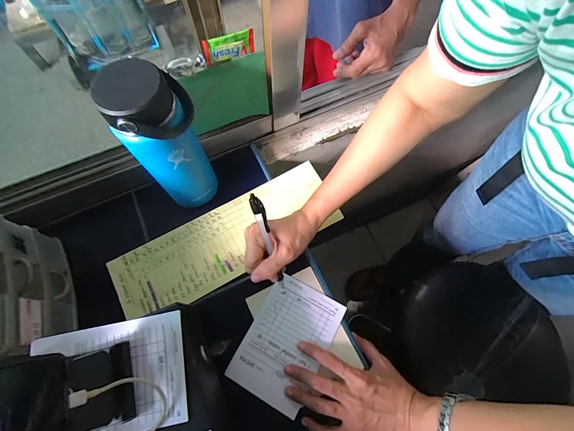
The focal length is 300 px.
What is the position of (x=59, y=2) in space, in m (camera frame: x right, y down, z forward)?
(-1.153, -1.081, 1.536)

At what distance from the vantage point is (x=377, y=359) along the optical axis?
38.7 centimetres

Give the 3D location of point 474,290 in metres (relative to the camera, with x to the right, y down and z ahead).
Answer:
(0.412, 0.164, 0.666)

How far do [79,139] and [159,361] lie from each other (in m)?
1.916

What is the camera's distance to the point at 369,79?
57.0 cm

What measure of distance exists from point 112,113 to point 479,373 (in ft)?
2.309

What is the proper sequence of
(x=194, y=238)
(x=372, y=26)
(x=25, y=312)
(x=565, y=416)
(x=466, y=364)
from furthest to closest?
(x=466, y=364), (x=372, y=26), (x=194, y=238), (x=25, y=312), (x=565, y=416)

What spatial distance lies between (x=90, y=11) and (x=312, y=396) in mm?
2101

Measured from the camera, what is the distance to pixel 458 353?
59.8 cm

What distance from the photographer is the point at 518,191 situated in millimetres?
481

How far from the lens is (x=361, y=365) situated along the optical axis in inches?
14.76

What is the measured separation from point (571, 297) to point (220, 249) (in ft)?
1.986

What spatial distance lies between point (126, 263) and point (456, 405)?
42.6cm

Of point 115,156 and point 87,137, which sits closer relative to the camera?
point 115,156

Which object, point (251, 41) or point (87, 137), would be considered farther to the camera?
point (87, 137)

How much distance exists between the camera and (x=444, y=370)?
1.909 feet

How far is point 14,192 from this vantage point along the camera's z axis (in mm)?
417

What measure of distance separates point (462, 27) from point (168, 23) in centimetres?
217.3

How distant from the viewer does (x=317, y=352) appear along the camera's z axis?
1.225 ft

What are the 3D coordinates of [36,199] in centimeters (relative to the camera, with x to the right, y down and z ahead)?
(-34.1, -2.2, 41.1)

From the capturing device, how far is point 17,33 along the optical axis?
173.3 cm

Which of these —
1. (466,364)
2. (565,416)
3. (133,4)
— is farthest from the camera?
(133,4)
